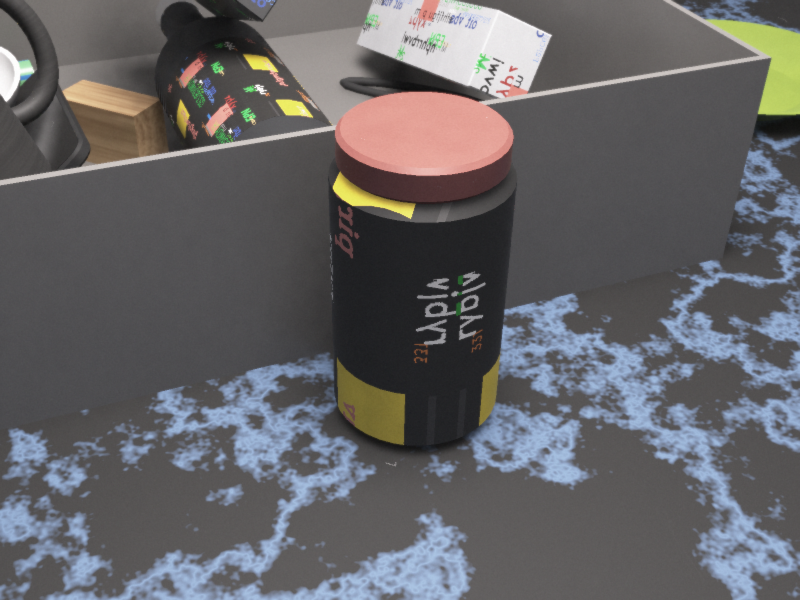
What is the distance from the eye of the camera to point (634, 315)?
0.528 m

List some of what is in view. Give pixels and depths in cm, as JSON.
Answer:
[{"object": "block", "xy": [118, 122], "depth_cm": 61.6}]

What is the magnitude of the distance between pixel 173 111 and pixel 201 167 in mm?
173

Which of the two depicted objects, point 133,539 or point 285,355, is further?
point 285,355

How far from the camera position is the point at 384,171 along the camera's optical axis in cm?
36.6

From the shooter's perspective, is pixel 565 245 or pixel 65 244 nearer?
pixel 65 244

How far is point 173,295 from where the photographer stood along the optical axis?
0.446 meters

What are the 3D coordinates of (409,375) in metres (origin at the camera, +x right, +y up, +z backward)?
(0.004, -0.031, -0.415)

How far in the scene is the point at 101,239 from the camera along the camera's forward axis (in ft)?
1.368

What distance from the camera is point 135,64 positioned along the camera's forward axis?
0.772 metres

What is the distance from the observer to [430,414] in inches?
16.86

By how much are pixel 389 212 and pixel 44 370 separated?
178 millimetres

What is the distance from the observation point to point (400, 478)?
43.1cm

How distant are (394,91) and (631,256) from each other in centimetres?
26.8

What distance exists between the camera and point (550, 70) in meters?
0.701

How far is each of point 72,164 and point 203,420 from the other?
0.543 feet

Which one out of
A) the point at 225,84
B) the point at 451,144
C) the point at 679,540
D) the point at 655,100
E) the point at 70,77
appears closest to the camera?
the point at 451,144

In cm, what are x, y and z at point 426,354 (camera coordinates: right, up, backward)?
(1.1, -2.2, -40.8)
